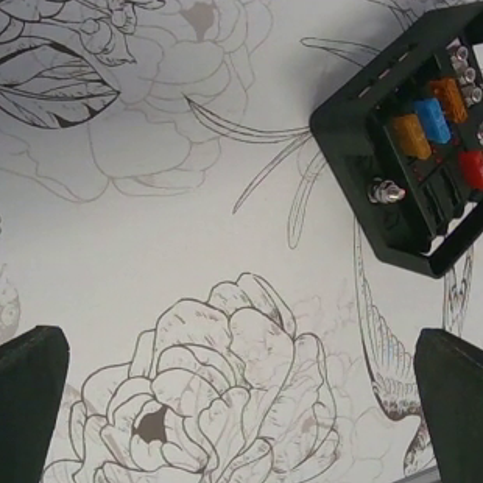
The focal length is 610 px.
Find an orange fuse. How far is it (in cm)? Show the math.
Pixel: (446, 91)
Edges: (441, 80), (462, 122)
Apparent size = sqrt((462 - 441)^2 + (122 - 80)^2) = 47 px
Actual size: about 2.0 cm
Distance from the camera = focal length * actual size / apparent size = 610 * 2.0 / 47 = 26.0 cm
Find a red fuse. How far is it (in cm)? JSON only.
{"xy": [477, 173], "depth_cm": 26.3}
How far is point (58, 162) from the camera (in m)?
0.199
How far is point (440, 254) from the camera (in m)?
0.270
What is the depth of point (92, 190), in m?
0.207
